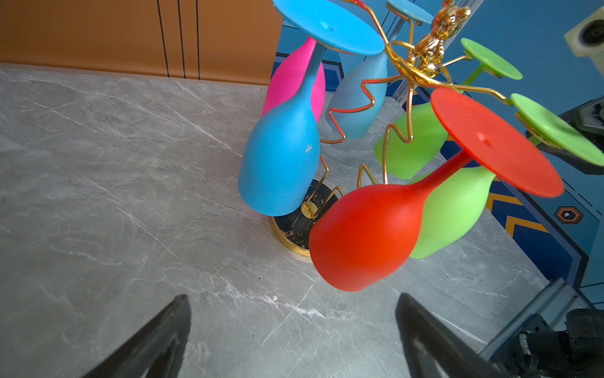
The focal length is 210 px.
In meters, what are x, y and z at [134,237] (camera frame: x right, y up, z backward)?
(-0.233, -0.072, -0.309)

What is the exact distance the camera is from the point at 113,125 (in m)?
0.398

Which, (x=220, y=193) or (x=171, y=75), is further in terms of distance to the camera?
(x=171, y=75)

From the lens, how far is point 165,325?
0.252 feet

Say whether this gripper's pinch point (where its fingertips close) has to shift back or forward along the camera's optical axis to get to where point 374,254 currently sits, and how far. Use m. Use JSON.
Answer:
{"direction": "forward", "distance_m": 0.073}

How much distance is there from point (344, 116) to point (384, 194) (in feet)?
0.659

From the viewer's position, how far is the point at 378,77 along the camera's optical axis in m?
0.307

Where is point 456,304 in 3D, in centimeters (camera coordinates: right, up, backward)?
(32.3, -22.2, -42.1)

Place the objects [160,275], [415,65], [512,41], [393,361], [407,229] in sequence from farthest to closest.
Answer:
[512,41]
[393,361]
[160,275]
[415,65]
[407,229]

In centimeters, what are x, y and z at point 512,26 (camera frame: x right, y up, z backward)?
(62.4, 42.3, -60.4)

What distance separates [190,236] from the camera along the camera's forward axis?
1.096ft

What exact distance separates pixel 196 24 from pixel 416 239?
1.942 ft

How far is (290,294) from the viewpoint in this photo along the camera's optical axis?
33.4 centimetres

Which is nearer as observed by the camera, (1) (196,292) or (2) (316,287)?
(1) (196,292)

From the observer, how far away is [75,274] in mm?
267

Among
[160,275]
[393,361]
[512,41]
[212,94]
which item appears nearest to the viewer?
[160,275]

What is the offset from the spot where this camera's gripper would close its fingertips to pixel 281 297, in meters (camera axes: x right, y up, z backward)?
(-0.020, -0.111, -0.233)

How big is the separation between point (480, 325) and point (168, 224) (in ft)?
1.971

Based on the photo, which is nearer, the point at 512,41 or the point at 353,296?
the point at 353,296

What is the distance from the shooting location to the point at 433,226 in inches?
9.32

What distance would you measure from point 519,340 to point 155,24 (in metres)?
0.948

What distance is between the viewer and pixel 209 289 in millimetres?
304

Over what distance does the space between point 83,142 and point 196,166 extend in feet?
0.596

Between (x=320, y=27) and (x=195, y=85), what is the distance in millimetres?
503

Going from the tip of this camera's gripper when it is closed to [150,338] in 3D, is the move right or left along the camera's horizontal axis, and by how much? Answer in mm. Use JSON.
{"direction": "left", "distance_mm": 47}

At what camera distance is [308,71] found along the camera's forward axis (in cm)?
15.4

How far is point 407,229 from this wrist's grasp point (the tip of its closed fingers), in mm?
110
